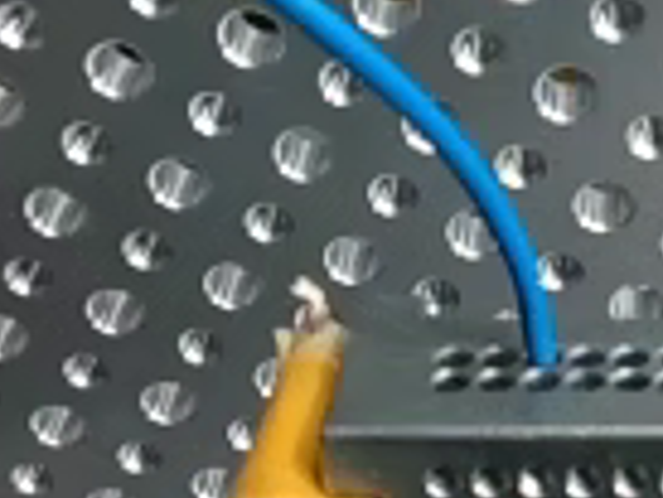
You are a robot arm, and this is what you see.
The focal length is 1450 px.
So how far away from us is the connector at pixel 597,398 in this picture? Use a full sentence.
The connector at pixel 597,398 lies at roughly 115 millimeters from the camera.
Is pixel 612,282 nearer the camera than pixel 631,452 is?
No
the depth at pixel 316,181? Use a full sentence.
The distance from the camera to pixel 316,181 comes out to 219 millimeters.
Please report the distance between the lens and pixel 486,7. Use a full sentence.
Looking through the camera, pixel 486,7 is about 197 millimeters away.
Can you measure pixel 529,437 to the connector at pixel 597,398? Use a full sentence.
The connector at pixel 597,398 lies at a distance from pixel 529,437 of about 7 millimeters.
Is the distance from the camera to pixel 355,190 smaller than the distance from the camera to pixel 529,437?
No
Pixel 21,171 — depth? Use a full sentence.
The camera is separated from pixel 21,171 by 226 millimeters.
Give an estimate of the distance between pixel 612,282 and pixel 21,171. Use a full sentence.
Going straight from pixel 612,282 to pixel 21,171 covers 90 millimeters.
